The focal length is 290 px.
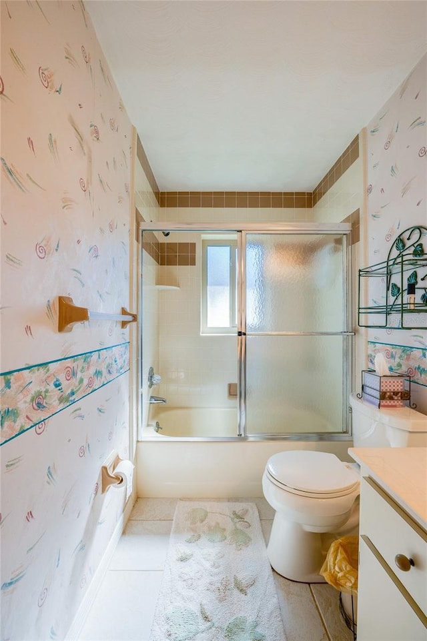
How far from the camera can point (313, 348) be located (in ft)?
6.61

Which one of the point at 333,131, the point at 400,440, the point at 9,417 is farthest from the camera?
the point at 333,131

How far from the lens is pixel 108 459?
4.34 feet

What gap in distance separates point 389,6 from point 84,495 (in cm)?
215

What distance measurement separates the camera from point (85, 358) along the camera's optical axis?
3.53 feet

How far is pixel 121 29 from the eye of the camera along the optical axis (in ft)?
3.81

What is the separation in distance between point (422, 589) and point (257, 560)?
1.07 meters

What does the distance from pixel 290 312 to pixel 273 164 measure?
1.15 metres

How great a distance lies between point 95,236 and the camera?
117 centimetres

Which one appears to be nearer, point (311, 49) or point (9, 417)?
point (9, 417)

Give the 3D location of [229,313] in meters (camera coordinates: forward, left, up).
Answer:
(2.75, -0.16, 0.07)

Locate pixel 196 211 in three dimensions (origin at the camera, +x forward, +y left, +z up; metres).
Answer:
(2.65, 0.16, 1.01)

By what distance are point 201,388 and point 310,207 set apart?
1946 mm

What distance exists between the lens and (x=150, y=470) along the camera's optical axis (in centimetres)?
190

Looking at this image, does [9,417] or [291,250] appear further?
[291,250]

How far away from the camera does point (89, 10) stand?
1.09 metres

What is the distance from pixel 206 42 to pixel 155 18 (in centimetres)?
22

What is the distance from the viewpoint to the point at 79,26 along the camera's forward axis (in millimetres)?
1022

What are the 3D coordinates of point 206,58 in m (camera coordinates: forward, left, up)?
(1.29, 0.03, 1.17)

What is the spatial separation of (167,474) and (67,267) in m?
1.54

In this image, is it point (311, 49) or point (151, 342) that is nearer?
point (311, 49)

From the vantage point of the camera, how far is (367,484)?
81 cm

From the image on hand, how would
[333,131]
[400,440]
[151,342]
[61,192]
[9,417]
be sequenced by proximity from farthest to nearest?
[151,342] > [333,131] > [400,440] > [61,192] > [9,417]
